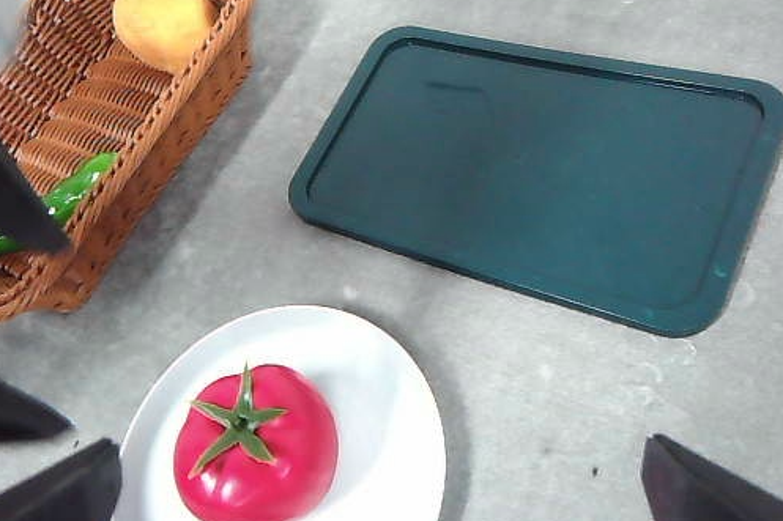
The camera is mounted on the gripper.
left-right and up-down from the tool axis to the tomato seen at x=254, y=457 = Left: 0.058 metres, down: 0.115 metres
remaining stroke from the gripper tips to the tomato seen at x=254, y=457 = 0.168 metres
